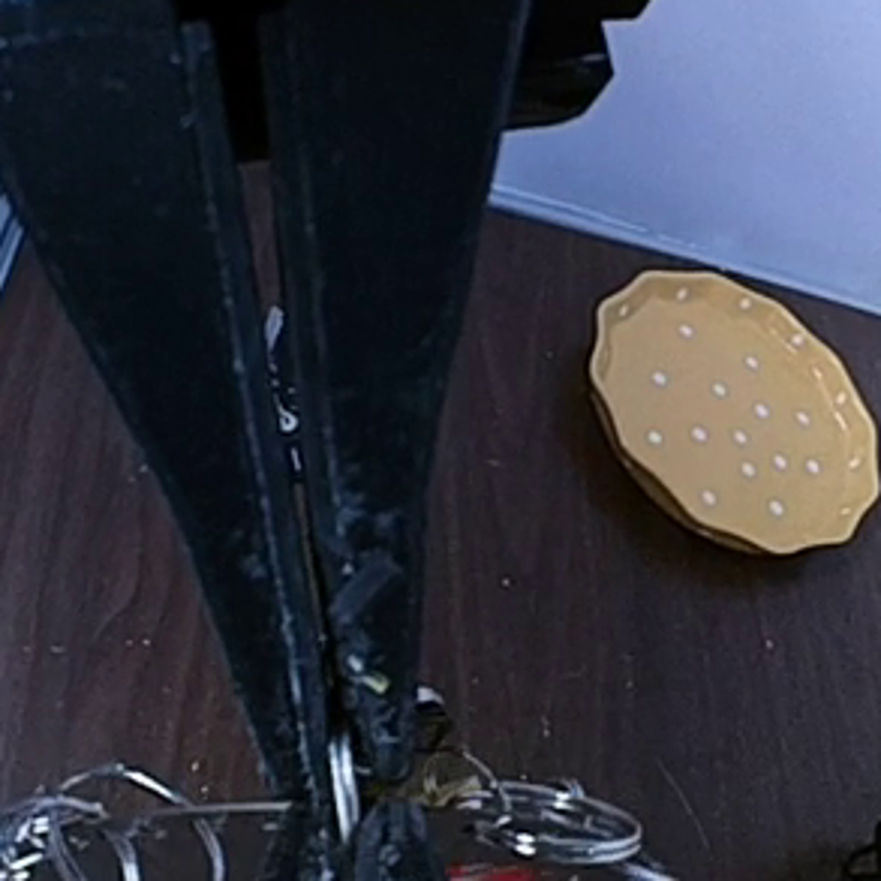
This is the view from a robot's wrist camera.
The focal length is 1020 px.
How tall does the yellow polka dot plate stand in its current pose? 1.8 cm
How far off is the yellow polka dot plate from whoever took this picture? 55.8 cm
